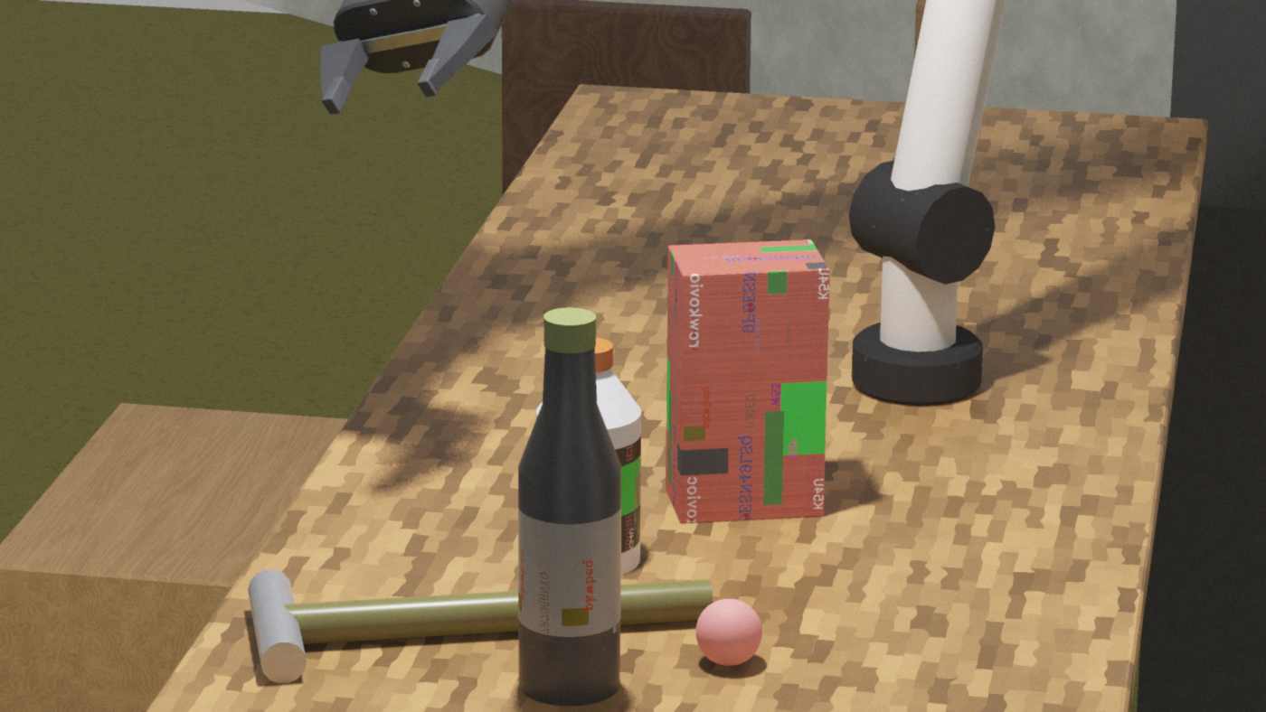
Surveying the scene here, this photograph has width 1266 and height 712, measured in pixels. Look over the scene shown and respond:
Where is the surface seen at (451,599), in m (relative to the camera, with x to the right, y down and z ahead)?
(-0.110, 0.147, 2.359)

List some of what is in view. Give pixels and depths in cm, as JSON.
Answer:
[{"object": "bottle", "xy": [569, 529], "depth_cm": 223.9}, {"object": "box", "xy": [746, 380], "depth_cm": 251.2}]

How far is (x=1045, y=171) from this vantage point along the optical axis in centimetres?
327.3

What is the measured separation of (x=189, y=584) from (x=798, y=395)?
4.055 ft

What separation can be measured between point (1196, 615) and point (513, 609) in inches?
60.39

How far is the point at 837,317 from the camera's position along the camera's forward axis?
9.587ft

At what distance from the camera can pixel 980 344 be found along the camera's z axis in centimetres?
277.2

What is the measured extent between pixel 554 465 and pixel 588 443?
0.076 feet

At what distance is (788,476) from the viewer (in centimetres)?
253.9

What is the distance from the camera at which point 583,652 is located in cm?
226.6

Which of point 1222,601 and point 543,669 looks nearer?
point 543,669

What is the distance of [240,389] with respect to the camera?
5.291 metres

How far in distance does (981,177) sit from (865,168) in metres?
0.098

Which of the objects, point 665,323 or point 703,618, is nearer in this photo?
point 703,618

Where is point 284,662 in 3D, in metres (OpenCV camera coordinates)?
(-0.206, 0.181, 2.300)

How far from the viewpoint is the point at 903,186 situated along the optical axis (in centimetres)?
272.1

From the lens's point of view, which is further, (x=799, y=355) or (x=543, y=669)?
(x=799, y=355)

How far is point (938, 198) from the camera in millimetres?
2697
